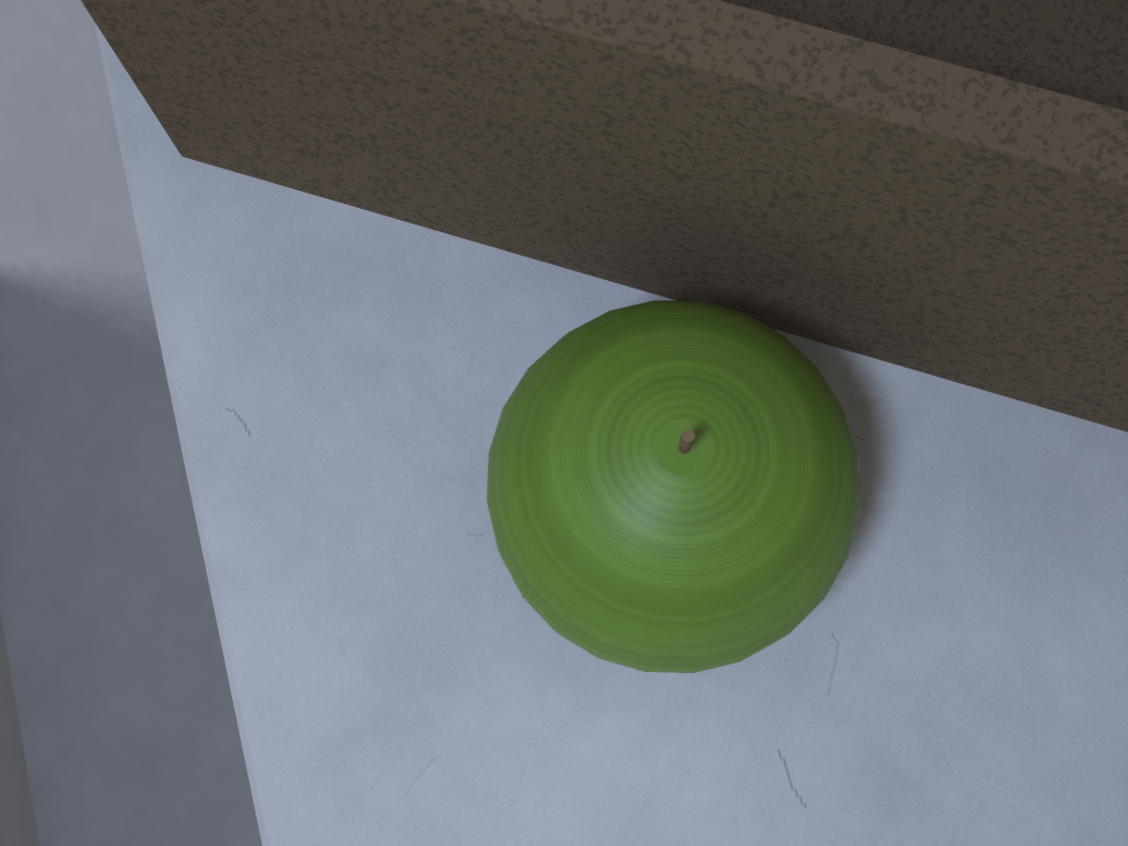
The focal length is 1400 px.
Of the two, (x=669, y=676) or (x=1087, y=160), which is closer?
(x=1087, y=160)

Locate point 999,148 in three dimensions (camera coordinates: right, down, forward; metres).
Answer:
(0.074, -0.047, 0.238)

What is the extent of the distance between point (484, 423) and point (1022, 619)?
5.49 inches

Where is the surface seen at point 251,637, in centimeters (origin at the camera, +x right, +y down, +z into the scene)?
(-7.6, 5.2, 33.9)

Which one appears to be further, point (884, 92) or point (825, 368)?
point (825, 368)

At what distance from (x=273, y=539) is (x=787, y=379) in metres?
0.137

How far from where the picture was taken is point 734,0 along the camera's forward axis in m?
0.375

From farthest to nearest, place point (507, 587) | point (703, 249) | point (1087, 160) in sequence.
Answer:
1. point (507, 587)
2. point (703, 249)
3. point (1087, 160)

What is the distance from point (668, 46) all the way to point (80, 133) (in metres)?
1.109

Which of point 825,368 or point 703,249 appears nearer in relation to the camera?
point 703,249

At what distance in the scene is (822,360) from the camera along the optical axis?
0.354 m

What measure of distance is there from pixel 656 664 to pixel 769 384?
6.3 centimetres

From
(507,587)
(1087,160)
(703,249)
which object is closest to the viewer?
(1087,160)

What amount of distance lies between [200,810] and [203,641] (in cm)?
13.2

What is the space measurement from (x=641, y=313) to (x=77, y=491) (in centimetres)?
96.9

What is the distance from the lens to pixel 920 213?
269 mm

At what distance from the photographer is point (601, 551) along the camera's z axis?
27.4cm

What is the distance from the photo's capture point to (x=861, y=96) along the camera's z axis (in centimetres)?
24.1

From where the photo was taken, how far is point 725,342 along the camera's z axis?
284mm

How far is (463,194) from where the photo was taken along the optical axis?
13.11 inches

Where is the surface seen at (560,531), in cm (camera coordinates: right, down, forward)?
(-0.1, 2.2, 27.8)

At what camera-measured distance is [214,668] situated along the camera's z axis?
3.697 ft

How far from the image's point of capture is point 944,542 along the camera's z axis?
13.49 inches
